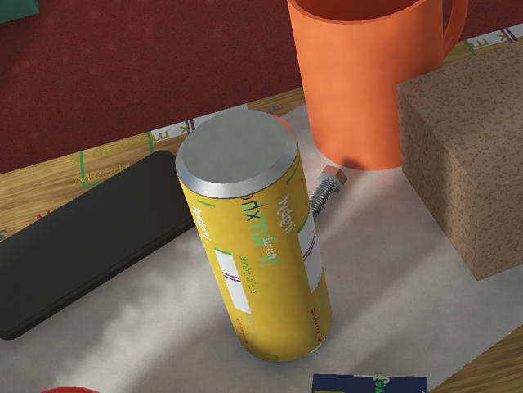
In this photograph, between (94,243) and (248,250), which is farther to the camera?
(94,243)

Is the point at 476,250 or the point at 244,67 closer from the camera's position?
the point at 476,250

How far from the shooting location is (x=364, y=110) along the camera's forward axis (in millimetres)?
450

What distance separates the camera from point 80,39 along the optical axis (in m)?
2.01

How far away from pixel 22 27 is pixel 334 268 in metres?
1.88

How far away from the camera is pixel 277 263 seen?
1.119 feet

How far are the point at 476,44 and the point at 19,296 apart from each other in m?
0.36

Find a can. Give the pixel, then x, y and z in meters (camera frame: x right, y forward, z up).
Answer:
(258,231), at (-0.001, 0.324, -0.015)

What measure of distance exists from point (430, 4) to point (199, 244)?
0.19m

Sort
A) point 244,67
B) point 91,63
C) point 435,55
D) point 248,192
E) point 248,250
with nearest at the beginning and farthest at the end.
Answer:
point 248,192
point 248,250
point 435,55
point 244,67
point 91,63

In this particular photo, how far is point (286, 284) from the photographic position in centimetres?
35.3

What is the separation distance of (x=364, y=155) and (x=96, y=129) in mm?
1338

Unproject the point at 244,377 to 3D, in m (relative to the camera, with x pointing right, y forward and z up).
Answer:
(-0.009, 0.400, -0.094)

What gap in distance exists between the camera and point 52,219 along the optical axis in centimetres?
49.7

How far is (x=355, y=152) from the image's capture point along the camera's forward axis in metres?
0.48

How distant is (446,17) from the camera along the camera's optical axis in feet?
5.85

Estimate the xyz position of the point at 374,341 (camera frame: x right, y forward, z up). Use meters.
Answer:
(0.059, 0.401, -0.076)

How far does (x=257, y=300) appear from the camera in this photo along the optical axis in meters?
0.36
